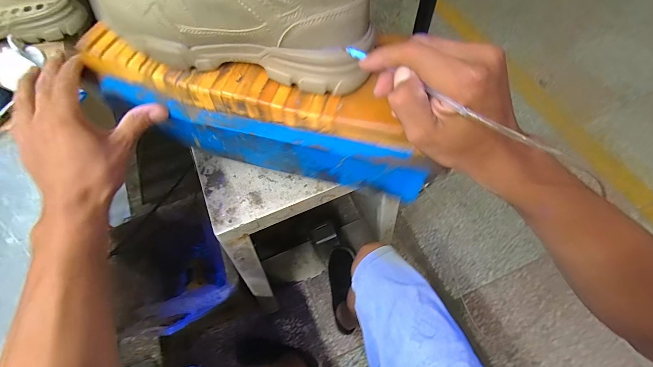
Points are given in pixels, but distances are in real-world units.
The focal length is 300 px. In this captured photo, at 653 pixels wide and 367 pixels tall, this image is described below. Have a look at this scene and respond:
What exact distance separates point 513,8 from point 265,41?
1.94m

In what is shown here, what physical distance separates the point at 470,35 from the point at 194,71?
5.411 feet

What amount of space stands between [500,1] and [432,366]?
1949 millimetres

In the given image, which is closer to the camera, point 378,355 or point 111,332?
point 111,332

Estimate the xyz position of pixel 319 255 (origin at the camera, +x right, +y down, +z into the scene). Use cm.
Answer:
(-2.2, 24.2, 101.4)

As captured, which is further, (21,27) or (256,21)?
(21,27)

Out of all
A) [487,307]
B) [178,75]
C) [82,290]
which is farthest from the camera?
[487,307]

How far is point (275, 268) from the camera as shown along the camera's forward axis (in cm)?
101.6

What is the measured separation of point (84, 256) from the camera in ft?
0.80

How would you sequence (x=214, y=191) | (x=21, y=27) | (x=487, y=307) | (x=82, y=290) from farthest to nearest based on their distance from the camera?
(x=487, y=307)
(x=21, y=27)
(x=214, y=191)
(x=82, y=290)

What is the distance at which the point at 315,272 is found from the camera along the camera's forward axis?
102.7cm

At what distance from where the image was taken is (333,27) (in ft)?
0.83

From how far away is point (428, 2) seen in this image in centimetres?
68.5

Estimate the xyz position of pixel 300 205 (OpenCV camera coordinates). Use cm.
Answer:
(-3.8, 3.2, 43.8)

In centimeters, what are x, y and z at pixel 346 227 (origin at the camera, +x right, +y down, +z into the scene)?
(7.0, 15.8, 110.2)

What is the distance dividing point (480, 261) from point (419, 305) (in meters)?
0.67

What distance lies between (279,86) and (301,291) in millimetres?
835

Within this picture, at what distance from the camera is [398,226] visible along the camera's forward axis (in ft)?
3.66

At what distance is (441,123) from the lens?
0.710 feet

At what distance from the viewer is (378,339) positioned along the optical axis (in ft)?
1.60

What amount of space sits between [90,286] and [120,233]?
23.64 inches

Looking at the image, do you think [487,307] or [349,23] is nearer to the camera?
[349,23]

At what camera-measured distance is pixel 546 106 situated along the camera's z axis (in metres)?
1.36
